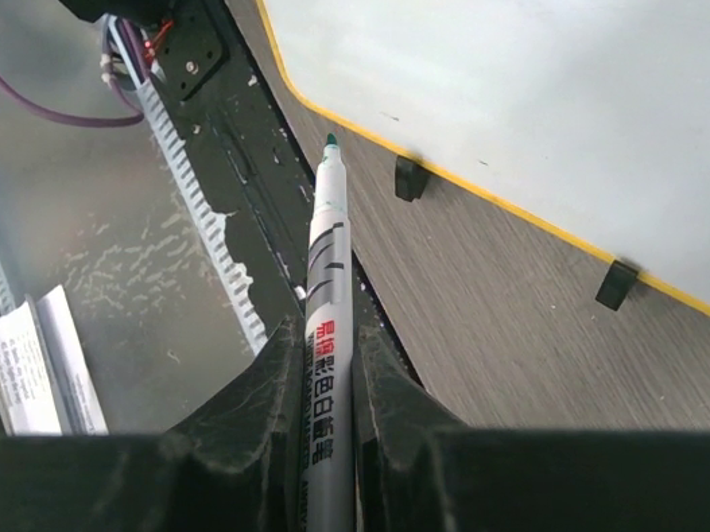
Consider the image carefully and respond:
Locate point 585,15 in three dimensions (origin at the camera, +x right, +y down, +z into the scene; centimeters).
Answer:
(8.6, -9.4, 21.9)

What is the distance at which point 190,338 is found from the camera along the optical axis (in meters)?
0.536

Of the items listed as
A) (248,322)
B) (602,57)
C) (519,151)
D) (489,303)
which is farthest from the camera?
(248,322)

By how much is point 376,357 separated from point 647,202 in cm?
19.7

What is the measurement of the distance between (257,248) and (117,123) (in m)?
0.212

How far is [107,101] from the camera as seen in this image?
0.588 metres

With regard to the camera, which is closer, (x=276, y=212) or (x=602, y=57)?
(x=602, y=57)

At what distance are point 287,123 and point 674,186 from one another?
0.972 feet

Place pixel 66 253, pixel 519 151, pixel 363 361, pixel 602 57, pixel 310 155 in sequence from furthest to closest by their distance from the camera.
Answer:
pixel 66 253 → pixel 310 155 → pixel 519 151 → pixel 602 57 → pixel 363 361

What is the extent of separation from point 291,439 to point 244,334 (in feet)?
1.380

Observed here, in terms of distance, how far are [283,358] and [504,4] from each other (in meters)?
0.193

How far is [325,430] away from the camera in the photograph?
0.106m

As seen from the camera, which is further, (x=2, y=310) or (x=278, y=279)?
(x=2, y=310)

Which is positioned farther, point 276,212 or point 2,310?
point 2,310

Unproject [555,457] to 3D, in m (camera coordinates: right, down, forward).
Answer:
(0.012, 0.011, 0.034)

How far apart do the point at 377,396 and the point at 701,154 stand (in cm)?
19.6

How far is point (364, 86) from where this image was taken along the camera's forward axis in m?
0.356

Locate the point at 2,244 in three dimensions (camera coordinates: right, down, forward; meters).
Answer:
(-0.447, -0.027, 0.724)

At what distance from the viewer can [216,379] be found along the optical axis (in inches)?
20.51

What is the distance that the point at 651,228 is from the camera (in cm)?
27.0

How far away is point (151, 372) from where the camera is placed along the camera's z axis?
572 millimetres

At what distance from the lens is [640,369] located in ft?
1.092

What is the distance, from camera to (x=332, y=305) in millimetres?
126
